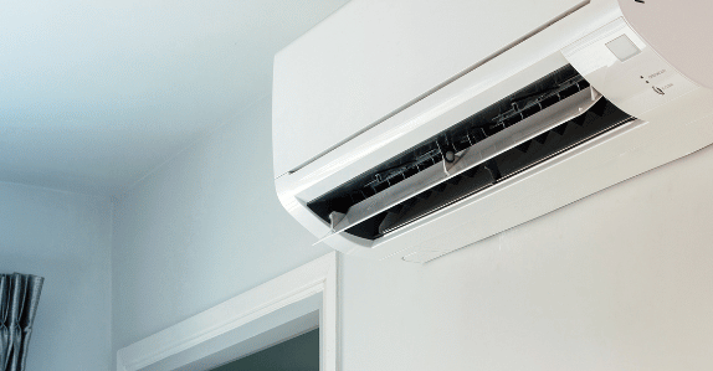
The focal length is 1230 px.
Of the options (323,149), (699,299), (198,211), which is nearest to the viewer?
(699,299)

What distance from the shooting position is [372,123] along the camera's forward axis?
185 centimetres

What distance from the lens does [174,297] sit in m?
3.08

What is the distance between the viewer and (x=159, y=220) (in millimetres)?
3208

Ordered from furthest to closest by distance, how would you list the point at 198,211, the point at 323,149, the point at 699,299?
the point at 198,211 → the point at 323,149 → the point at 699,299

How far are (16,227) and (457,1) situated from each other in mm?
1969

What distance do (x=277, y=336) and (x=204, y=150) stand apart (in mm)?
535

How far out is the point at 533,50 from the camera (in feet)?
5.10

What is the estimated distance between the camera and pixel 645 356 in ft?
5.52

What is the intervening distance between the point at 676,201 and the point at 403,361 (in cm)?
70

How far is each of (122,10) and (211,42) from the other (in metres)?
0.22

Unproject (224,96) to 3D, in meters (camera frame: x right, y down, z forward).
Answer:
(-0.30, -0.20, 2.77)

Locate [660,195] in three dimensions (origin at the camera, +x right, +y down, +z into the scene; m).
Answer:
(0.42, 0.01, 1.70)

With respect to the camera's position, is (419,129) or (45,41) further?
(45,41)

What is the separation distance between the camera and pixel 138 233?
3317 mm

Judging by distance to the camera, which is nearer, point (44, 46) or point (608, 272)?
point (608, 272)

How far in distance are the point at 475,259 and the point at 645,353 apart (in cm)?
42

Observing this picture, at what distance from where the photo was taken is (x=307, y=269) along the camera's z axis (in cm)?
254

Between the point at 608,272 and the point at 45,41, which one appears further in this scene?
the point at 45,41

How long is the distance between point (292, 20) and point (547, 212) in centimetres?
76

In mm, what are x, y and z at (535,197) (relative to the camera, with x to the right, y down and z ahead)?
(264, 18, 1817)

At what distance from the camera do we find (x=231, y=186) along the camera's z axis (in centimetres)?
288

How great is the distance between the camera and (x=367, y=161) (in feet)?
6.24
